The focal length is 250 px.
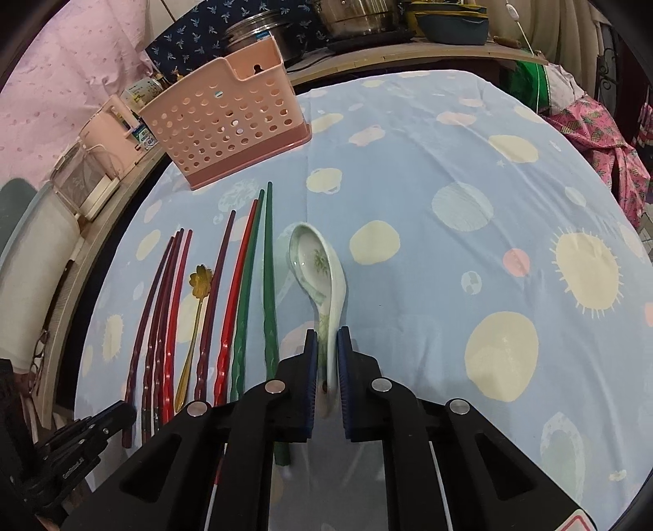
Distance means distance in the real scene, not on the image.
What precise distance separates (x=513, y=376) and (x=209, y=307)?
0.659 ft

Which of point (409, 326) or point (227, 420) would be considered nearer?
point (227, 420)

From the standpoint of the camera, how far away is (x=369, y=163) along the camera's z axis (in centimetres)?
20.9

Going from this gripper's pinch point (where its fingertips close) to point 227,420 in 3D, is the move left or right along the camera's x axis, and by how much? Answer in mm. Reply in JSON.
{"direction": "left", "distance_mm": 33}

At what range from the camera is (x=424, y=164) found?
0.617ft

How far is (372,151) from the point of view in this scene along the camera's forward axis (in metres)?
0.218

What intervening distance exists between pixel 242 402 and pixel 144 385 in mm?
169

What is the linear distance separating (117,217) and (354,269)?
0.488 meters

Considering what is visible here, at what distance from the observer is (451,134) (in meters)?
0.202

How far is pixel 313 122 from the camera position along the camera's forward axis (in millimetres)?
302

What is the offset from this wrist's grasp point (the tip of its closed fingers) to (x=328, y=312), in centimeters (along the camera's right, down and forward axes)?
(-0.1, -1.6, 0.7)

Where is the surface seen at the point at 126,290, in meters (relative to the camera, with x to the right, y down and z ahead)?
(-0.254, 0.020, 0.243)

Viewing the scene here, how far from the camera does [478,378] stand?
0.101 meters

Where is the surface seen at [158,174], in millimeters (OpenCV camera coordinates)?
(-411, -242, 478)

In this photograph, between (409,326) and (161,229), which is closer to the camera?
(409,326)

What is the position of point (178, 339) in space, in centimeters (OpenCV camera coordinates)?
(-12.2, 5.3, 17.5)

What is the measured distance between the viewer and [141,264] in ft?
0.846

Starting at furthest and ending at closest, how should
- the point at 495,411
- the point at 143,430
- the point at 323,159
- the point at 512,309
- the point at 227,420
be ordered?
the point at 323,159 > the point at 143,430 > the point at 512,309 > the point at 495,411 > the point at 227,420

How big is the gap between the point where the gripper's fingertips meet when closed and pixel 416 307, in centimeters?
5.0

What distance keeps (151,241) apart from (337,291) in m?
0.286

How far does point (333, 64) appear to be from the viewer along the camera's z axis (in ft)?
1.519

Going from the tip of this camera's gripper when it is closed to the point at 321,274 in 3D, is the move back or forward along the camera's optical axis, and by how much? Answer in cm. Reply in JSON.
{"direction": "forward", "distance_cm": 2.3}

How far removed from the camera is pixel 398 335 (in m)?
0.127

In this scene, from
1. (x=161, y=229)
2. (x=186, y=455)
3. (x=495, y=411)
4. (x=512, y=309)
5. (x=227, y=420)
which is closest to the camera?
(x=186, y=455)

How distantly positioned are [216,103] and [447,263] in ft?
0.909

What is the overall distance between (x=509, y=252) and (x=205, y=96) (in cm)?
31.5

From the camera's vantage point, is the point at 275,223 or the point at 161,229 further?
the point at 161,229
